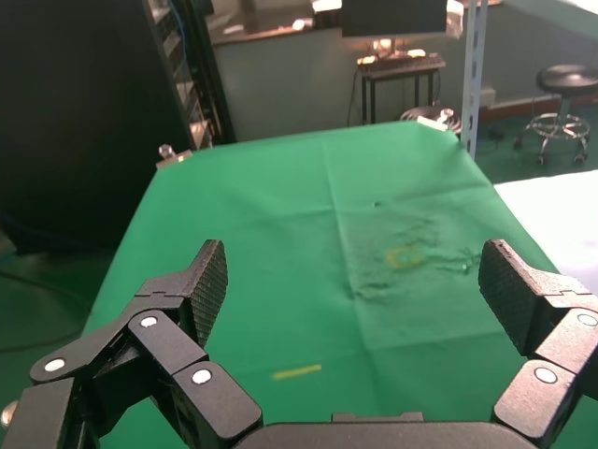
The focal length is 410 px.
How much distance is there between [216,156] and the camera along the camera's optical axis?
2.670 ft

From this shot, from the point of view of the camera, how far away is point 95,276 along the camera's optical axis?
184.8 centimetres

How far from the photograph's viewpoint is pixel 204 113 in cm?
208.1

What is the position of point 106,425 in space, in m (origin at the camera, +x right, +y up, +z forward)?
(-0.045, -0.047, 0.098)

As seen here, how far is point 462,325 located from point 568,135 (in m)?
2.163

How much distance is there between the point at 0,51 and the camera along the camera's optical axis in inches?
54.75

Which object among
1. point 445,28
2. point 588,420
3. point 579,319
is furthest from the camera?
point 445,28

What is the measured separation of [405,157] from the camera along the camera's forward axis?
71.6cm

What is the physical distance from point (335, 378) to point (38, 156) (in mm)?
1621

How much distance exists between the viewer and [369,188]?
2.161 feet

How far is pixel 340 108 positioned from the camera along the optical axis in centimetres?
250.2

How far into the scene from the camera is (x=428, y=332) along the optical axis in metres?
0.431

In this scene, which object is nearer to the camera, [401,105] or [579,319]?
[579,319]

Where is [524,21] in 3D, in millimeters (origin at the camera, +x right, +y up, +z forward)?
(1274, 1150, 2200)

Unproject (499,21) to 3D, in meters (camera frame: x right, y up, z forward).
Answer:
(1.125, 1.137, 2.199)

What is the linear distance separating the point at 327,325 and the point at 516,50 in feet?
8.235

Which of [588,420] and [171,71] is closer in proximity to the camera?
[588,420]

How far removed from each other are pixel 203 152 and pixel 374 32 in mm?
1550

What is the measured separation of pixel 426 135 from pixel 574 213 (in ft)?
0.996

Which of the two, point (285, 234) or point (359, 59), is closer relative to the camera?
point (285, 234)

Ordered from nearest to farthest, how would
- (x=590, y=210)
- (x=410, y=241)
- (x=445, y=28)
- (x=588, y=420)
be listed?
1. (x=588, y=420)
2. (x=410, y=241)
3. (x=590, y=210)
4. (x=445, y=28)

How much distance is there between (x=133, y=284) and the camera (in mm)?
556

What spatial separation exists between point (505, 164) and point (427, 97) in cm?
57.3
